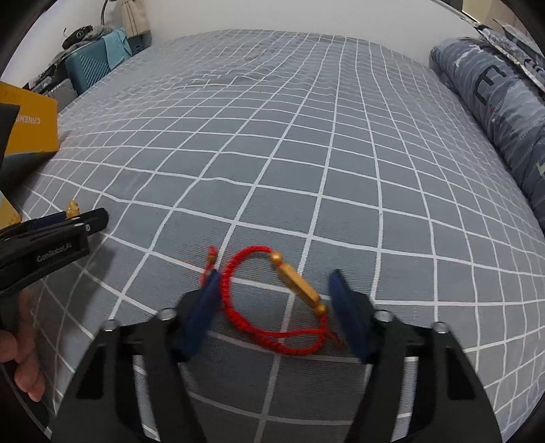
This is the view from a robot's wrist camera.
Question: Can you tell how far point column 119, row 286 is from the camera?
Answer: ~10.3 centimetres

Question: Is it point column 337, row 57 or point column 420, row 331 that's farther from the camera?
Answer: Point column 337, row 57

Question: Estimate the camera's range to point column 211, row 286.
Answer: ~9.2 centimetres

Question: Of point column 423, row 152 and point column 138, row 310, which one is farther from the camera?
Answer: Point column 423, row 152

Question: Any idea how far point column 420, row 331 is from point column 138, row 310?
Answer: ~14.4 centimetres

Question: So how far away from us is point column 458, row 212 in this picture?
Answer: ~15.8 centimetres

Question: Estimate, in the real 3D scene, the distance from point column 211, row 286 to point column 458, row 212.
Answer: ~23.2 centimetres

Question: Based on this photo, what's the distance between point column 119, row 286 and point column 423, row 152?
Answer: ~35.3 centimetres

